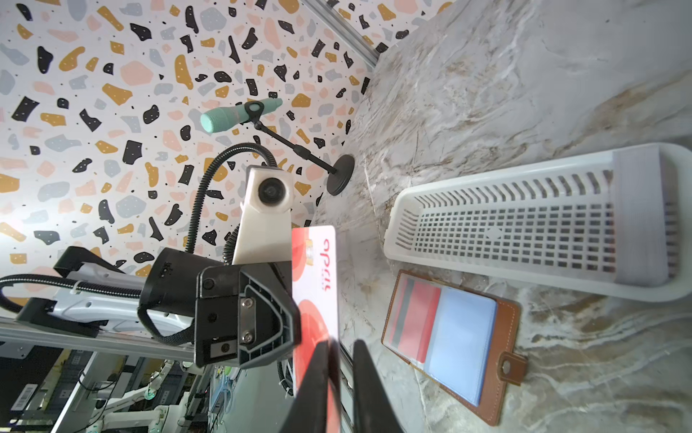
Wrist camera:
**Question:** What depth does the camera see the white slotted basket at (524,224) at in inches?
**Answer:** About 10.0 in

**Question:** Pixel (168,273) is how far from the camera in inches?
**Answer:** About 8.9 in

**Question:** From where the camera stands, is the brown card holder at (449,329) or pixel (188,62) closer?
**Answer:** The brown card holder at (449,329)

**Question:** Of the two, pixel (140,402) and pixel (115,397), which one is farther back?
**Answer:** Pixel (140,402)

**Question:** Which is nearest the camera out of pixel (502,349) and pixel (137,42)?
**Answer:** Pixel (502,349)

